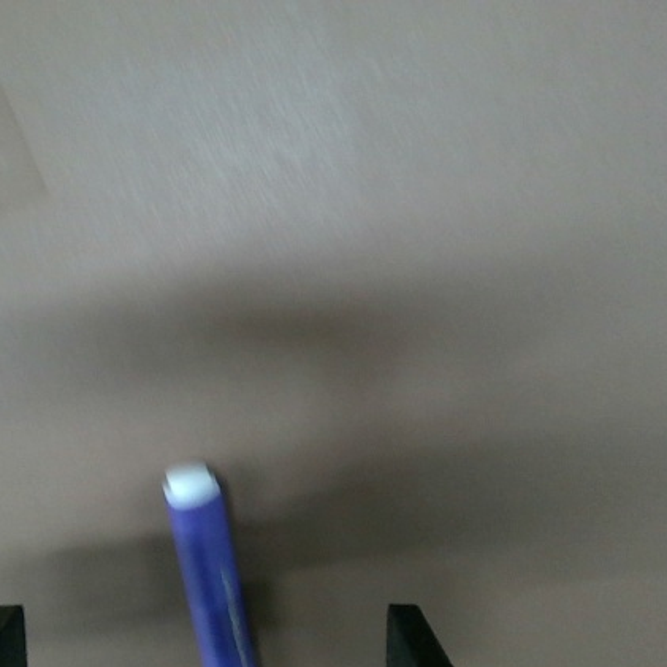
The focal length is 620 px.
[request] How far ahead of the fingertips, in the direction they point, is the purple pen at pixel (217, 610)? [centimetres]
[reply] 1.3cm.
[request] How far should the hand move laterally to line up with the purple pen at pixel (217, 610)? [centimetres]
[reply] Right by 0.2cm.
